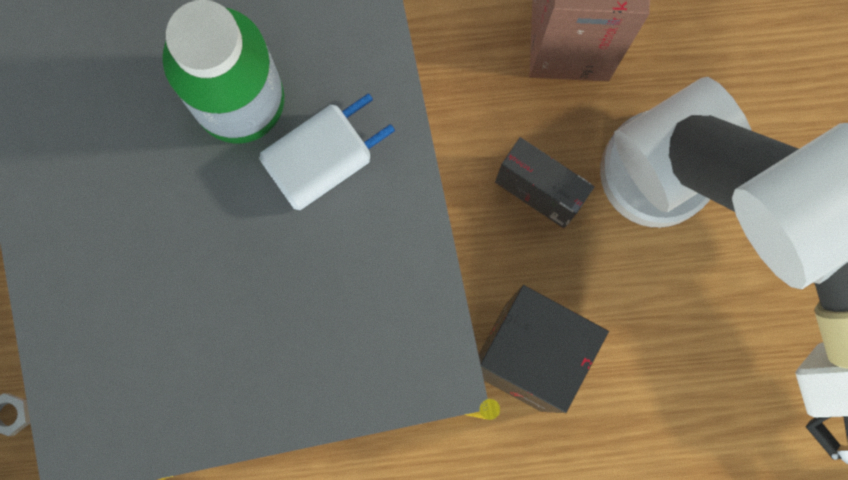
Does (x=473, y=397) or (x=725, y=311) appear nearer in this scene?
(x=473, y=397)

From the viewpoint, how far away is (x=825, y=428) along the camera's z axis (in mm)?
1021

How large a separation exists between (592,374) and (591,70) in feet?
0.882

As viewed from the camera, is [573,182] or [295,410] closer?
[295,410]

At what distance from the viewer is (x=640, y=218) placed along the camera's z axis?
1.114 meters

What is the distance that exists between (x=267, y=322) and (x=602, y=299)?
1.837ft

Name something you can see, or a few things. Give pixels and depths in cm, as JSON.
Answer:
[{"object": "plug", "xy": [319, 154], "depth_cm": 61.4}]

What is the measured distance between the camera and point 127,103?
0.640 metres

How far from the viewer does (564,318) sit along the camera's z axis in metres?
0.939

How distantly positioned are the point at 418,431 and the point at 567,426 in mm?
131

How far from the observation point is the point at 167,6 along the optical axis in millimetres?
647

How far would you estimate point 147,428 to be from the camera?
24.40 inches

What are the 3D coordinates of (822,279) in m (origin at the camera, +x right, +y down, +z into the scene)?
(0.291, 0.029, 0.930)

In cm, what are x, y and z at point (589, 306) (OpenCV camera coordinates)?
(14.7, 5.9, 113.3)

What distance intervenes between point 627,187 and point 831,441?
0.272 metres

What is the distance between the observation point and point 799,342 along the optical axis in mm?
1131

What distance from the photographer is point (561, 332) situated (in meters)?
0.937
